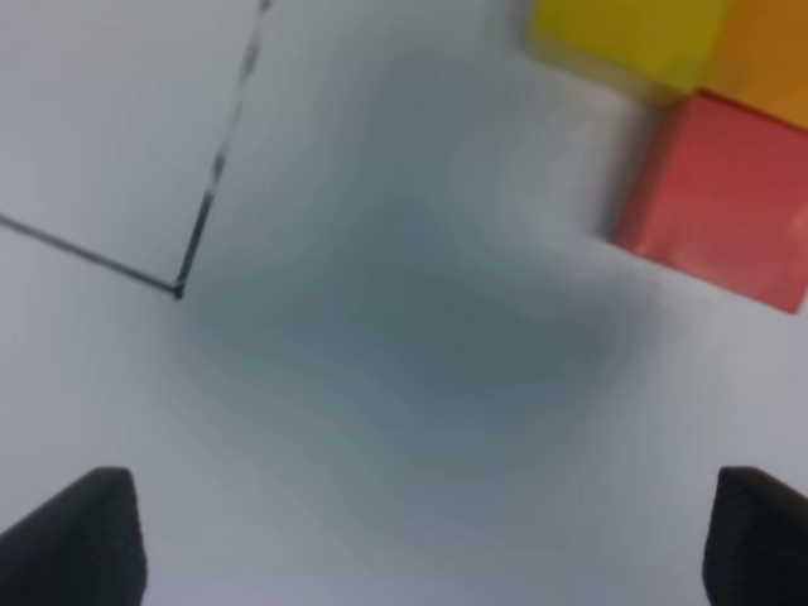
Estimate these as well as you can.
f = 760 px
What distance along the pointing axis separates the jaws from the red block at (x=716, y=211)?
around 68 mm
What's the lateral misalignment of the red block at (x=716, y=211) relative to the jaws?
right by 67 mm
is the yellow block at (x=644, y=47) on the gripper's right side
yes
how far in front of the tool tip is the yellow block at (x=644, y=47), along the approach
around 76 mm
